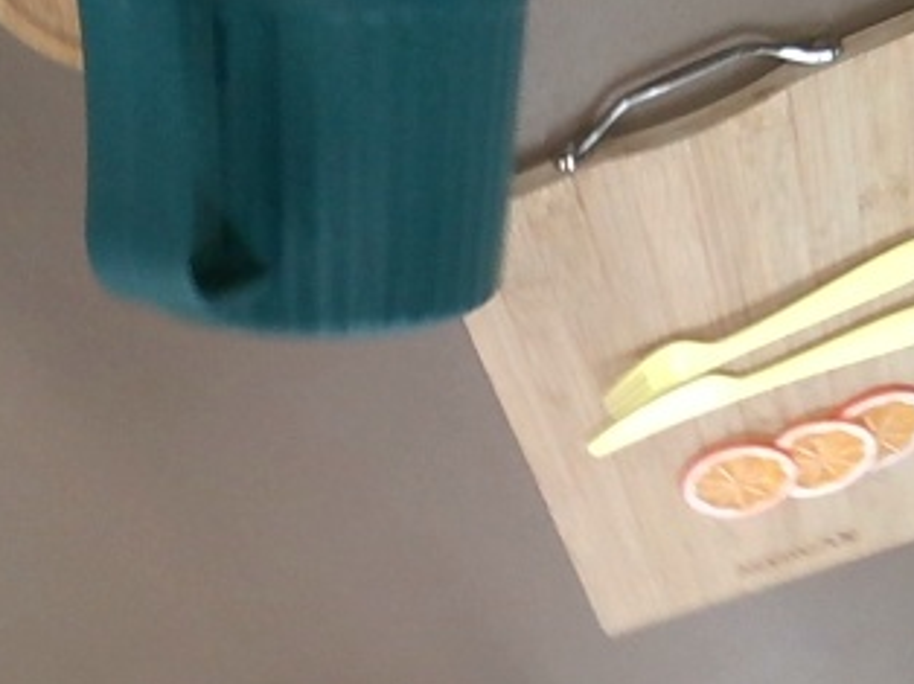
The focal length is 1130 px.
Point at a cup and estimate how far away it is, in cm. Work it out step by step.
Pixel: (312, 65)
Edges: (82, 40), (522, 40)
Size in pixels = 522 - 82 = 440 px
Physical size ≈ 7.3 cm
Depth = focal length × physical size / size in pixels = 1130 × 7.3 / 440 = 18.7 cm
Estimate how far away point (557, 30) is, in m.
0.44
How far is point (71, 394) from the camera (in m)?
0.55
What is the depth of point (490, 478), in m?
0.61
